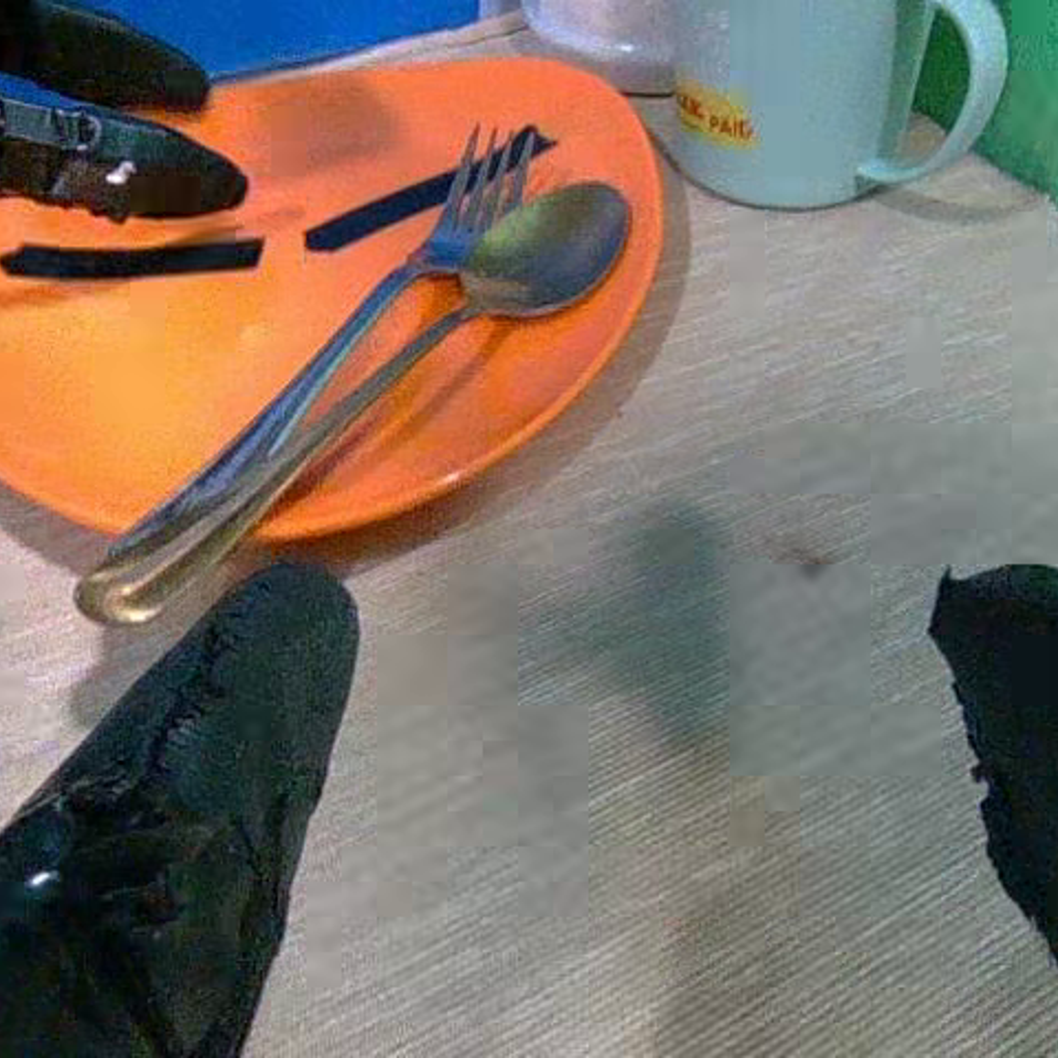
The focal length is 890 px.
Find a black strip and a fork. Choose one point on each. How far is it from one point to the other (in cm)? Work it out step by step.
Black strip: pixel (38, 263), depth ≈ 27.7 cm
Fork: pixel (463, 221), depth ≈ 28.0 cm
Difference in the image plane ≈ 13.4 cm
Depth difference = 28.0 - 27.7 = 0.3 cm
Total distance = √(difference in the image plane² + depth difference²) = √(13.4² + 0.3²) = 13.4 cm
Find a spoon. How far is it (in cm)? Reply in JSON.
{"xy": [547, 254], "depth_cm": 24.6}
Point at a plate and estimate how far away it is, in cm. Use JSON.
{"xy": [91, 391], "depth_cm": 24.2}
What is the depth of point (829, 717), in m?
0.18
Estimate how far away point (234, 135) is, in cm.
32.2
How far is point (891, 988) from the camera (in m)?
0.15
